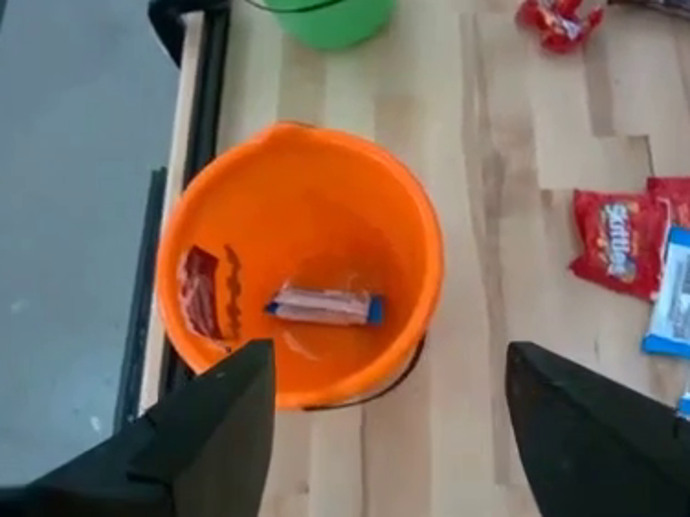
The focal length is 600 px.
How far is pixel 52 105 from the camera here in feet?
5.404

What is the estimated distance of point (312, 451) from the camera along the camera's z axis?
43.8 centimetres

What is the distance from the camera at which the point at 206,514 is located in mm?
68

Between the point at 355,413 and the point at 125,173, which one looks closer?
the point at 355,413

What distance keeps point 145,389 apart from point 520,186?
33.7 cm

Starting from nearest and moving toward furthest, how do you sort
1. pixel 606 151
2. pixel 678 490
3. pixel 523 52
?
pixel 678 490 → pixel 606 151 → pixel 523 52

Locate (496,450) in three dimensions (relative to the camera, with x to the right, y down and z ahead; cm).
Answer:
(10.7, 13.6, 42.1)

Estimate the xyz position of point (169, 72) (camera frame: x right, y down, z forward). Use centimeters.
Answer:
(-48.0, -50.9, 162.1)

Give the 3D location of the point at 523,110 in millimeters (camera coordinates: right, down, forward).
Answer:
(149, -123, 497)

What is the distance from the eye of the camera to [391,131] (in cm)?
50.9

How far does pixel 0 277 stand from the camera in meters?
1.502

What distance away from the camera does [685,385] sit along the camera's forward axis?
414 millimetres

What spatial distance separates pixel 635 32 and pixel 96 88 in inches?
59.02

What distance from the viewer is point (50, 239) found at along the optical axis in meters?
1.516

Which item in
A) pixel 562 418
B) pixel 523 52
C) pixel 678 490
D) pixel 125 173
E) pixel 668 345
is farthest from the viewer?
pixel 125 173

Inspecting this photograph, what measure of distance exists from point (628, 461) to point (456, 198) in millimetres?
422

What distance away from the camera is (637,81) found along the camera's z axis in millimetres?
491

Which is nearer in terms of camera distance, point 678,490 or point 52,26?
point 678,490

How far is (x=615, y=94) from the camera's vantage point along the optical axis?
0.490 m

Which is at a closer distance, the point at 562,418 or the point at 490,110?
the point at 562,418

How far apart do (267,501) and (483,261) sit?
24.3 centimetres

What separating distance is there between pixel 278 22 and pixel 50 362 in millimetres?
1168

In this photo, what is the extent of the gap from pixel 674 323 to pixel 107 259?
1.340 meters
